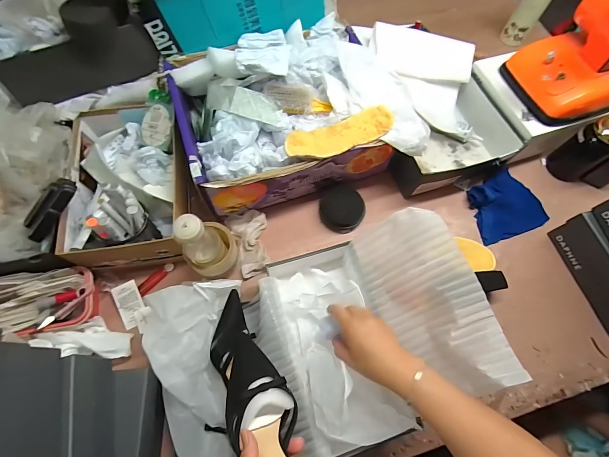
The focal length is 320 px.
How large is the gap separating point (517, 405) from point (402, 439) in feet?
0.699

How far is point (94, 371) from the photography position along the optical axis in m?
0.392

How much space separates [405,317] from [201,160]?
1.424ft

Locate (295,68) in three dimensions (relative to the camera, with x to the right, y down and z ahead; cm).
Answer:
(-1.7, -30.1, 59.8)

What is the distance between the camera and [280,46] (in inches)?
24.50

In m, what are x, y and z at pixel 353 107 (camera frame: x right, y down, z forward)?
(0.092, -0.225, 0.590)

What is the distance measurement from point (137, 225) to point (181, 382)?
0.841 feet

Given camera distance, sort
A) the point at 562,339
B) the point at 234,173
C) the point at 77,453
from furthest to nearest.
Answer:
1. the point at 562,339
2. the point at 234,173
3. the point at 77,453

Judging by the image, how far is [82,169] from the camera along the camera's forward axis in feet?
1.951

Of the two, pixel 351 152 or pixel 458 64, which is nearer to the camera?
pixel 351 152

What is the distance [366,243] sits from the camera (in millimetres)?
529

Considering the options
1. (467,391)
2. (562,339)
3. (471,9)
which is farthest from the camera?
(471,9)

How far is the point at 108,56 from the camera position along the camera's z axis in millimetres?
556

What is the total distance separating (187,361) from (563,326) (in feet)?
2.257

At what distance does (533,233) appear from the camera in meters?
0.675

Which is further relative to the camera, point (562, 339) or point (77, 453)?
point (562, 339)

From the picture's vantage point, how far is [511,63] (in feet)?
2.223

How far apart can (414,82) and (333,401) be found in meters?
0.699

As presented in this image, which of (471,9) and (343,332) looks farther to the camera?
(471,9)

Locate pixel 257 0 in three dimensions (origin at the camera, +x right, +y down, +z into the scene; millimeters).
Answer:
(-89, -427, 593)

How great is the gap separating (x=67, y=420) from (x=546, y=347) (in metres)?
0.743

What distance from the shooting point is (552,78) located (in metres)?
0.624

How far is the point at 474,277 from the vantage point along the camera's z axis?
42.2cm
